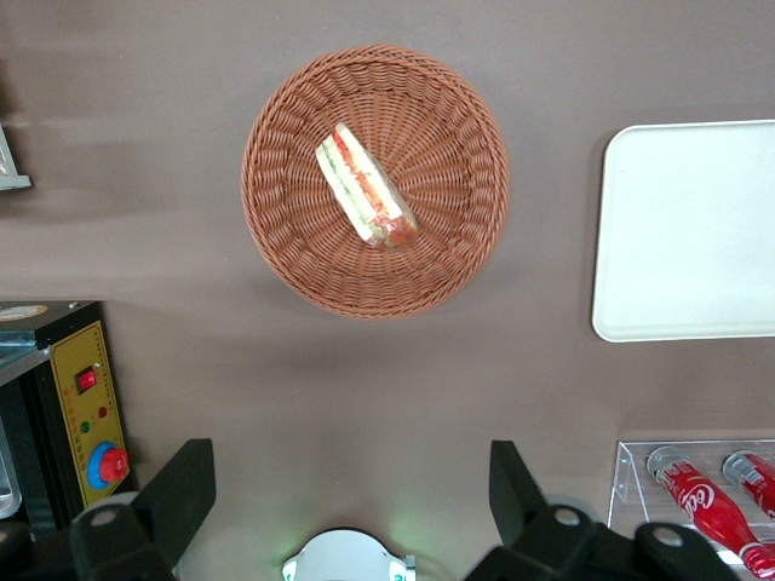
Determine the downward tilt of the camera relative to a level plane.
Approximately 75°

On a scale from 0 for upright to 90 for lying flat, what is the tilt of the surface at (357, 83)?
Approximately 29°

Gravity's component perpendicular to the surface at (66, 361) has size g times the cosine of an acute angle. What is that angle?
Approximately 90°

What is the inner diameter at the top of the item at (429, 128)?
Approximately 27 cm

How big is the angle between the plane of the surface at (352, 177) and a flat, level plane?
Approximately 45°

